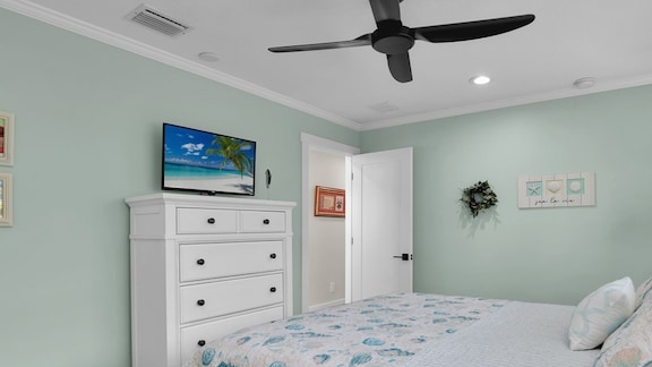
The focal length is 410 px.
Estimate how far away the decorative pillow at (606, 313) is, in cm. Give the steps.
Endpoints: (568, 344), (632, 281)
Actual size ~ 32.9 cm
Apparent size = sqrt((632 - 568)**2 + (344 - 281)**2) = 90 px
Distance from the camera = focal length * actual size / apparent size = 410 * 32.9 / 90 = 149.9 cm
